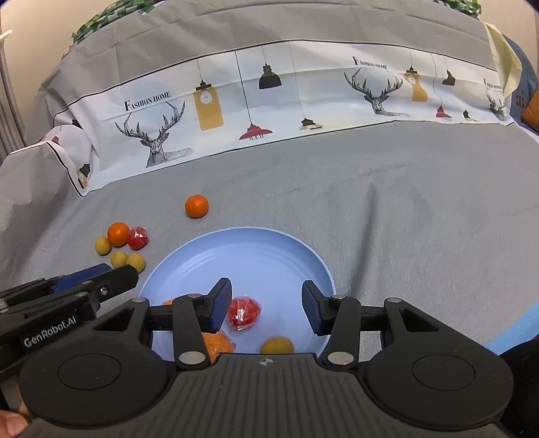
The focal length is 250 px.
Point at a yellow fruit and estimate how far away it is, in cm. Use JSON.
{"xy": [277, 345], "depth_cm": 18.8}
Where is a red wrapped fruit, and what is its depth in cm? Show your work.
Position in the image: (243, 313)
Endpoints: (237, 330), (249, 297)
Size in the image = √((249 - 237)² + (330 - 297)²) = 35 px
Actual size ≈ 3.1 cm
Depth = focal length · actual size / size in the image = 250 · 3.1 / 35 = 22.1 cm
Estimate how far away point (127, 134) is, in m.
0.560
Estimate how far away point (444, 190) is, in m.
0.341
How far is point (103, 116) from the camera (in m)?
0.520
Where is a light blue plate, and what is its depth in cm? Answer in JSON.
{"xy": [253, 249], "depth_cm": 29.4}
